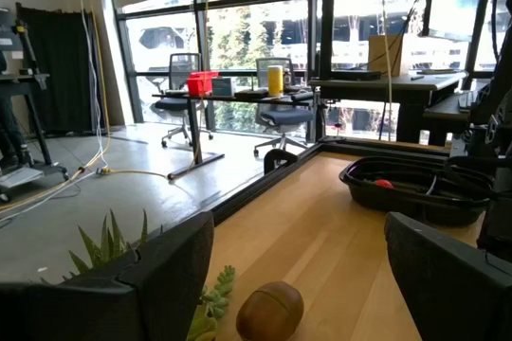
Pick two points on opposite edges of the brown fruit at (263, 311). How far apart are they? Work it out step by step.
Physical size: about 5.7 cm
Edges: (239, 311), (302, 311)
Size in pixels = 302 - 239 = 63 px
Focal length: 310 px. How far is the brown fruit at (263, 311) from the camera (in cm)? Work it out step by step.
Distance from the camera = focal length * physical size / size in pixels = 310 * 5.7 / 63 = 28.0 cm
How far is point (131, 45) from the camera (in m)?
3.943
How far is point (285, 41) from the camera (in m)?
3.149
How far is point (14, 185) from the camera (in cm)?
232.9
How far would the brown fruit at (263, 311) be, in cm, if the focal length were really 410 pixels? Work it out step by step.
Distance from the camera = focal length * physical size / size in pixels = 410 * 5.7 / 63 = 37.1 cm
